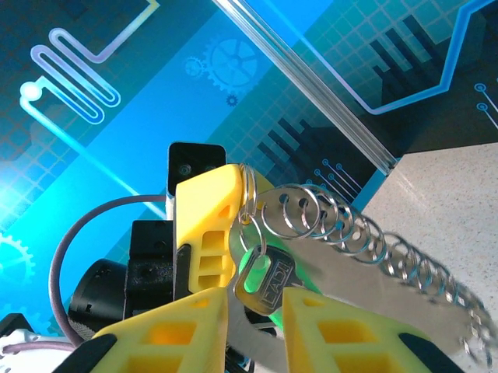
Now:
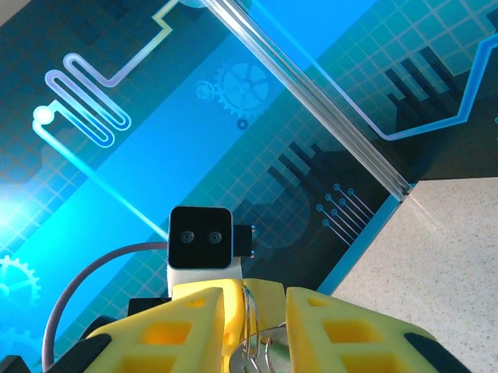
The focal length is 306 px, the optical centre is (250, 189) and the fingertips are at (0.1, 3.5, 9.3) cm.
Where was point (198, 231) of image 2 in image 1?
[194, 165]
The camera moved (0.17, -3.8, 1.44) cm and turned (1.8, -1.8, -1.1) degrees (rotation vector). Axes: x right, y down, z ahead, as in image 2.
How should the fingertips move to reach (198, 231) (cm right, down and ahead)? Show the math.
In image 1: (194, 165)
Lens distortion: small
Corrected for the turn = (194, 165) rotated by (-1.8, 1.8, 1.1) degrees = (204, 174)
Parallax in y = 174 - 231 = -57 px
Pixels from centre = 174 - 189 = -15 px
Depth = (focal length · move down - pixels from centre · move ahead) / parallax = (306 · (-3.8) - (-15) · 1.44) / (-57) = (-1162.8 - (-21.6)) / (-57) = -1141.2 / (-57) = 20.0 cm
Right of the camera = (x - centre x) · depth / focal length = (198 - 250) · 20.0 / 306 = -3.4 cm
Down from the camera = (y - centre y) · depth / focal length = (231 - 189) · 20.0 / 306 = 2.7 cm
Offset = (right, down, depth) - fingertips = (-3.4, 2.7, 20.0) - (0.1, 3.5, 9.3) = (-3.5, -0.8, 10.7) cm
Would closing now pinch that exact spot? no
